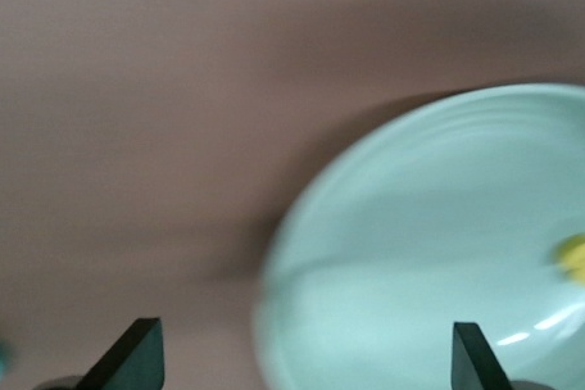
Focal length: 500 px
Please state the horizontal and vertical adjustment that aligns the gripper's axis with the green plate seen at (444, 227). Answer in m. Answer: Move the gripper 0.055 m to the right and 0.020 m up.
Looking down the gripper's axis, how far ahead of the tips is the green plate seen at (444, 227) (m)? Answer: Something like 0.056 m.
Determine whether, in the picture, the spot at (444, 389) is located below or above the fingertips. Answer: The spot at (444, 389) appears below the fingertips in the picture.
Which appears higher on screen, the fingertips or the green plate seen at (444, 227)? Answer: In the photo, the green plate seen at (444, 227) appears higher than the fingertips.
